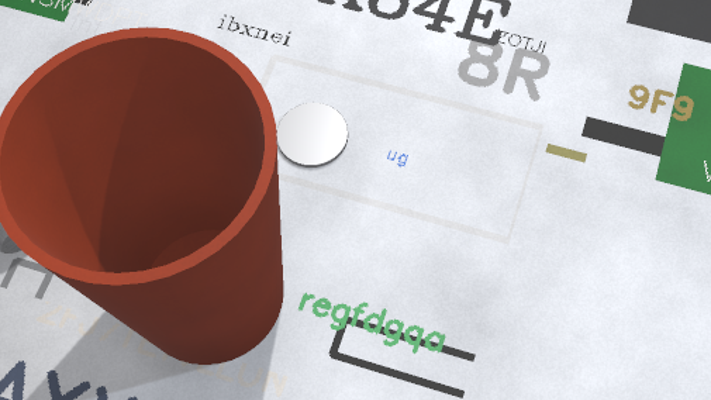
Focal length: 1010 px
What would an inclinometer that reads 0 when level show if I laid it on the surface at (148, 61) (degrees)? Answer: 84 degrees
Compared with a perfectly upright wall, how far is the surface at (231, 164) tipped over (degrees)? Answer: 6 degrees
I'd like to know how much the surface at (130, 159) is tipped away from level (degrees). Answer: 84 degrees
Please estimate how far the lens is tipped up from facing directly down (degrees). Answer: 25 degrees
